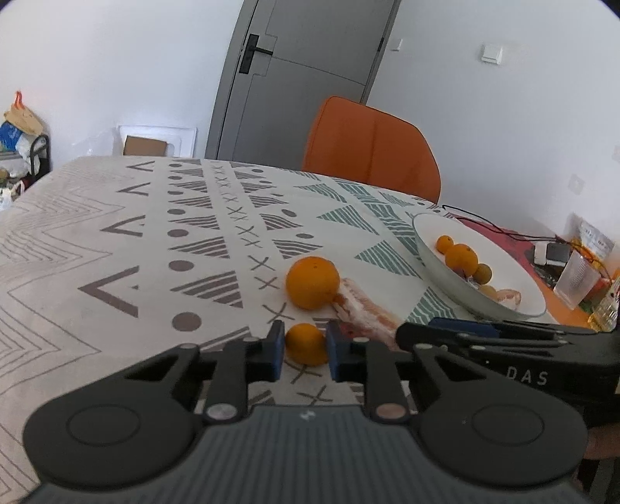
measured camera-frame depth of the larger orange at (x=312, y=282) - 0.194 m
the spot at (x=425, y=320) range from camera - 0.231 m
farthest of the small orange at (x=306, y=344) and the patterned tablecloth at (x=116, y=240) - the patterned tablecloth
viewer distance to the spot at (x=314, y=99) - 1.490 m
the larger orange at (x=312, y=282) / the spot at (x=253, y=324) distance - 0.048 m
